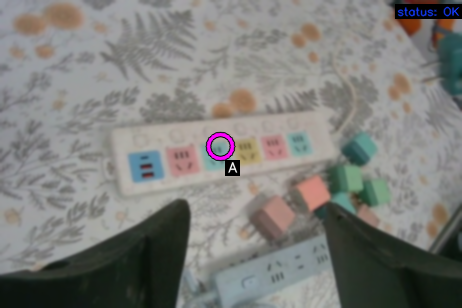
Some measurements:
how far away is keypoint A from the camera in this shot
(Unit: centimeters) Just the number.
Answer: 39.5
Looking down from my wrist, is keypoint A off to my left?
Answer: Yes
